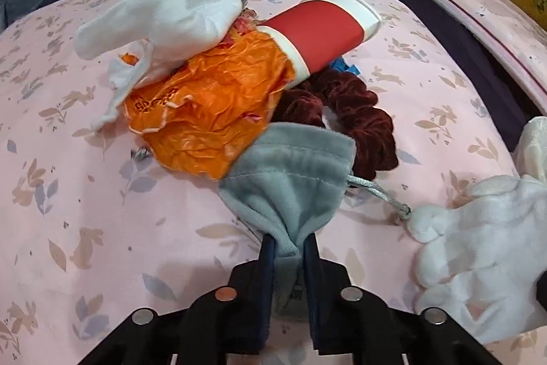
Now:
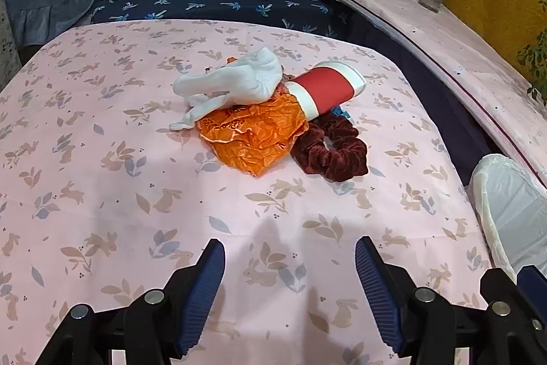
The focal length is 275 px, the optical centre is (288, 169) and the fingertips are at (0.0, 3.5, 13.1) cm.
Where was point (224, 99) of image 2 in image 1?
[148, 56]
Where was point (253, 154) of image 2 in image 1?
[207, 142]
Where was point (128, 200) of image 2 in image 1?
[42, 252]
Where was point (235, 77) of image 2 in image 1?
[150, 7]
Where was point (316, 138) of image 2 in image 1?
[310, 114]
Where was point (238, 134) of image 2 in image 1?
[173, 111]
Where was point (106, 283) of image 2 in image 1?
out of view
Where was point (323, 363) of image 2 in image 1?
out of view
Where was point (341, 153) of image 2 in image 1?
[355, 137]
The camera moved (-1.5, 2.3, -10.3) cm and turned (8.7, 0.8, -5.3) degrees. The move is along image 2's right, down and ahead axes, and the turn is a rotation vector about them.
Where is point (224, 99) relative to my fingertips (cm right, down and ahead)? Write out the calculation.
Match in image 1: (148, 56)
Lens distortion: too large to triangulate
Depth ≈ 23.4 cm
Right of the camera ≈ -5.7 cm
Down from the camera ≈ -6.3 cm
Offset = (right, down, depth) - fingertips = (-5.7, -6.3, 23.4) - (0.0, 3.5, 13.1) = (-5.7, -9.8, 10.3) cm
If I closed now, would that point be between the fingertips? no
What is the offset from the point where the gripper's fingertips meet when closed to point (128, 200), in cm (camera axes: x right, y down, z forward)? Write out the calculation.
Match in image 1: (42, 252)
Lens distortion: too large to triangulate
Depth ≈ 19.6 cm
Right of the camera ≈ -13.0 cm
Down from the camera ≈ 2.5 cm
Offset = (right, down, depth) - fingertips = (-13.0, 2.5, 19.6) - (0.0, 3.5, 13.1) = (-13.0, -1.0, 6.5) cm
If I closed now, would that point be between the fingertips? no
